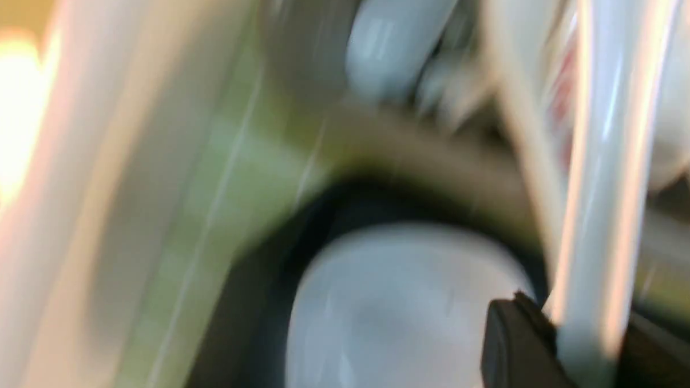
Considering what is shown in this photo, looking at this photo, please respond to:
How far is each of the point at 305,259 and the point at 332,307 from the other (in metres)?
0.033

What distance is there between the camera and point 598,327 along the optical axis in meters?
0.101

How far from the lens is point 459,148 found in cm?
21.3

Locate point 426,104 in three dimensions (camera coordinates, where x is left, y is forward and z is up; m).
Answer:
(-0.040, 0.255, 0.044)

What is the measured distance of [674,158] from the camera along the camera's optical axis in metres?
0.198

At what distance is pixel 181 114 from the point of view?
27.0cm

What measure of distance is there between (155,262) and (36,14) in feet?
0.564

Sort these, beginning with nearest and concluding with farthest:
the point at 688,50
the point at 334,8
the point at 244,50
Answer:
the point at 688,50, the point at 334,8, the point at 244,50

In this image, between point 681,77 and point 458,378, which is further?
point 458,378

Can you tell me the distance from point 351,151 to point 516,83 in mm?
112

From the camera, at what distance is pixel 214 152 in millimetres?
313

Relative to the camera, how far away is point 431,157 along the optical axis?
0.214m

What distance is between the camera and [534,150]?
205 mm

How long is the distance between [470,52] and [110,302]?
0.738 feet

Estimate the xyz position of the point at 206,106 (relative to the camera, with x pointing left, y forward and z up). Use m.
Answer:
(0.077, 0.293, 0.049)

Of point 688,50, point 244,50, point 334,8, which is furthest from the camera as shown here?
point 244,50

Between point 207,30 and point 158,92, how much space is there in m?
0.043

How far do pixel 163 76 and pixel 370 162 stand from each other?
0.116m

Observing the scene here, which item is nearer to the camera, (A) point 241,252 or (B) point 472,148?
(B) point 472,148

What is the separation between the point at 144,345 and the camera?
0.324m

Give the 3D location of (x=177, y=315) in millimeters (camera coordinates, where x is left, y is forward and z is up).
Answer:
(102, 320, -74)

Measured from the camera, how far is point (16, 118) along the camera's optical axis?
1.112 ft
